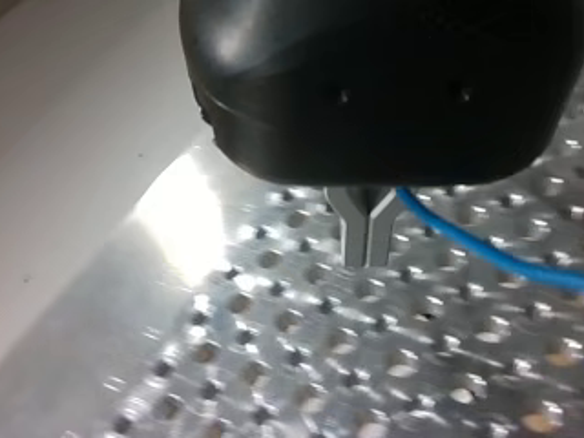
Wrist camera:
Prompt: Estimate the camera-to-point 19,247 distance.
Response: 0.246 m

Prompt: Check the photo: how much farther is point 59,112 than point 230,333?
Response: 0.128 m

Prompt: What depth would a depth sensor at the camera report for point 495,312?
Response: 0.164 m

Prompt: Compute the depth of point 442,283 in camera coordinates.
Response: 0.176 m

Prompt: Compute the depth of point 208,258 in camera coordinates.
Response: 0.210 m

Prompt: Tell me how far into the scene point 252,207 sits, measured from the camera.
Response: 0.222 m

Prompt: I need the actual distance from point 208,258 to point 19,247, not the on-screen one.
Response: 0.093 m

